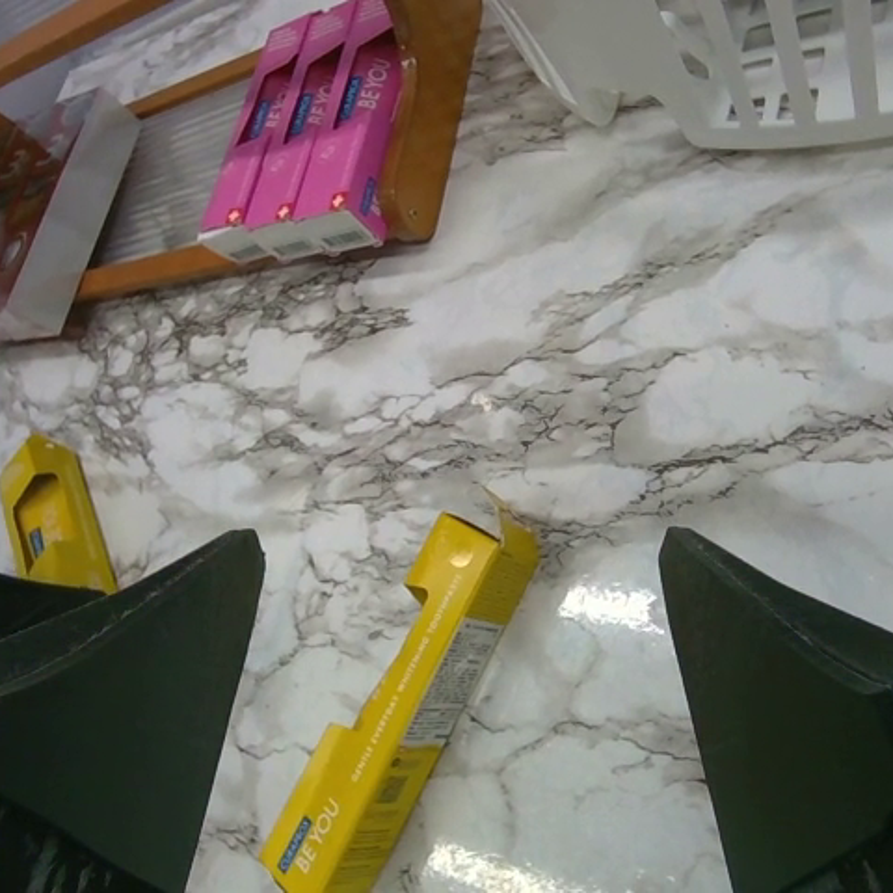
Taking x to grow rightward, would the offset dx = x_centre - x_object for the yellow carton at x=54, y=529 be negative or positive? positive
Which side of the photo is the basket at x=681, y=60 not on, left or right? left
